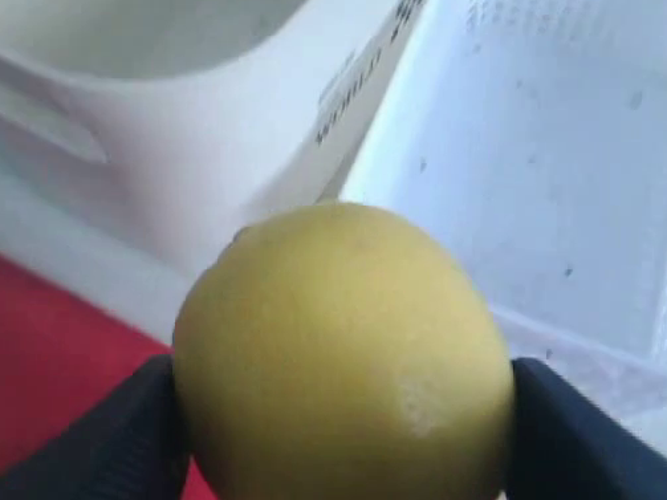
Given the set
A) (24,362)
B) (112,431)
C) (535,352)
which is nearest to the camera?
(112,431)

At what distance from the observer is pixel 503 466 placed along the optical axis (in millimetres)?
103

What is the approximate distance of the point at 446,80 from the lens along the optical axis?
35.2 cm

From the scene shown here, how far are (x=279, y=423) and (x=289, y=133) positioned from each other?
6.07 inches

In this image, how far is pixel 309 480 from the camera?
92 mm

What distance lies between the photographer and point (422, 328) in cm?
9.5

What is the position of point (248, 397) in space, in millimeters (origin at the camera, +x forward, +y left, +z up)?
(94, 12, -21)

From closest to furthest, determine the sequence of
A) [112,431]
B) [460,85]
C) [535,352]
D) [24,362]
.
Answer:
[112,431]
[535,352]
[24,362]
[460,85]

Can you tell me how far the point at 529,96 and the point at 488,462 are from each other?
288 mm

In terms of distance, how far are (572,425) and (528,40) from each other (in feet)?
1.038

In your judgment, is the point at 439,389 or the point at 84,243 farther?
the point at 84,243

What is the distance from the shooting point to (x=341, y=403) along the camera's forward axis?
9.1 cm

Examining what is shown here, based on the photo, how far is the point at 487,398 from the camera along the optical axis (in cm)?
9.7

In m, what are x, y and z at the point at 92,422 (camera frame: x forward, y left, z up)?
(0.092, 0.033, -0.024)

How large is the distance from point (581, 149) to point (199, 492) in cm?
24.3

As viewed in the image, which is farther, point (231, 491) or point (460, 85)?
point (460, 85)

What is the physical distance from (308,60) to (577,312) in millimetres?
172

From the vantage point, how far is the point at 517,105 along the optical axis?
346 millimetres

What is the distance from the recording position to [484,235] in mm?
313

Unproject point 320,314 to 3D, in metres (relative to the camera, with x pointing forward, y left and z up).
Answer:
(0.094, 0.002, -0.009)

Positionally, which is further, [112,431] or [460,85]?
[460,85]

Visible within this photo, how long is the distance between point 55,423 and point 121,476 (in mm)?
211

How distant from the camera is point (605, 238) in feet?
1.021
